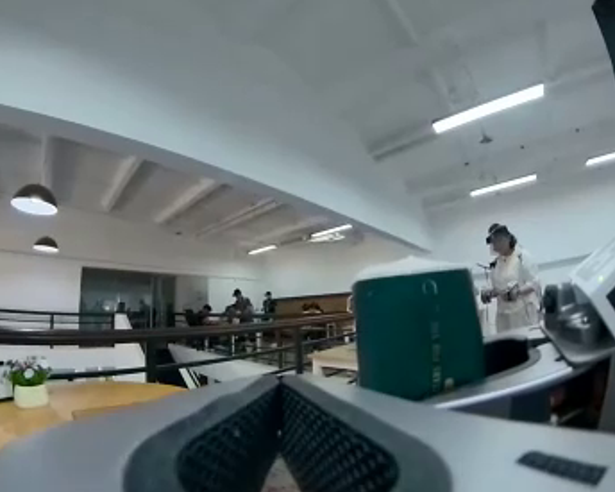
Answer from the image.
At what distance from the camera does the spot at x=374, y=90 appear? 2.97 metres
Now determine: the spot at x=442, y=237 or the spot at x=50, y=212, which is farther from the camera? The spot at x=442, y=237
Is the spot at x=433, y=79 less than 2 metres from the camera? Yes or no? No
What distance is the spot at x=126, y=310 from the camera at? 5.05 metres
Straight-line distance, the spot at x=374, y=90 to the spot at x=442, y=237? 3.59 metres
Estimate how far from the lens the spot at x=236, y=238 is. 6.12 metres
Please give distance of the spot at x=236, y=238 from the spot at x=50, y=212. 4.22 metres
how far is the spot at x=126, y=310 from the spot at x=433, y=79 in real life 6.82 metres
